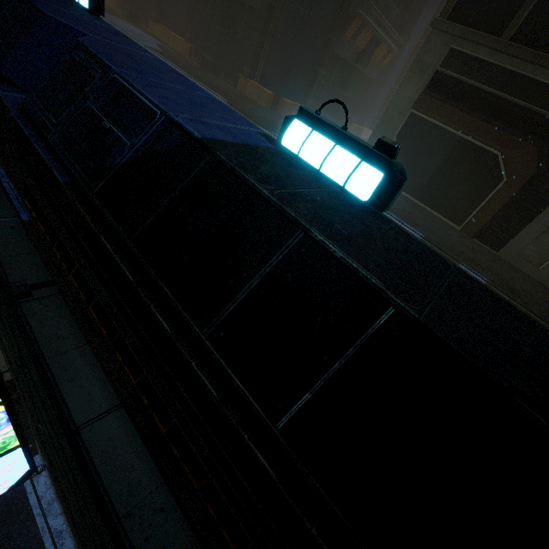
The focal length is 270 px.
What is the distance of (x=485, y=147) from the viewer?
11523mm

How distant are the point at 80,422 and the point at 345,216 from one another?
2737mm

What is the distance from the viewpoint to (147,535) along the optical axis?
6.47ft

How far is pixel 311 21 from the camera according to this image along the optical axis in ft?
50.2

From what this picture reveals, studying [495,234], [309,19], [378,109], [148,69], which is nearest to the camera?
[148,69]

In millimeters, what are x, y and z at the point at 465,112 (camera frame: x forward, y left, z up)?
(11664, -8110, 6871)

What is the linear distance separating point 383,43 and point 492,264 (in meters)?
17.5

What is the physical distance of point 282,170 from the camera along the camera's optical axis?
229cm

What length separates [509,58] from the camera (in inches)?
412

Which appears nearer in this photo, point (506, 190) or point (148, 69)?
point (148, 69)

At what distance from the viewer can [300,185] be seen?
217 cm

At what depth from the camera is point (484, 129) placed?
11.4 metres

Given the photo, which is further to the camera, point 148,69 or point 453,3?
point 453,3

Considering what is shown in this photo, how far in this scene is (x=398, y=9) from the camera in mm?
19109

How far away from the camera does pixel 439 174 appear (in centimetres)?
1281

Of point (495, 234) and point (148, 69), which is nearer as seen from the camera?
point (148, 69)

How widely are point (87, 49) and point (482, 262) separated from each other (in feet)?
40.4

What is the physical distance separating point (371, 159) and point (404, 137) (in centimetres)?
1364

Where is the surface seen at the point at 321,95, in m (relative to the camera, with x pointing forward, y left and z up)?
(19.67, -3.35, 12.82)

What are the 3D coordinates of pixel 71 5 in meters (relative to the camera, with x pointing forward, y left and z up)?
(4.45, 3.29, 4.36)

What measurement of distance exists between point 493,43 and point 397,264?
14.6 m

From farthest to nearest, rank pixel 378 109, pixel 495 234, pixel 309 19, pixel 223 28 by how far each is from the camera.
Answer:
pixel 378 109 → pixel 223 28 → pixel 309 19 → pixel 495 234

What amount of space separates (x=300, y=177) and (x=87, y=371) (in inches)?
105
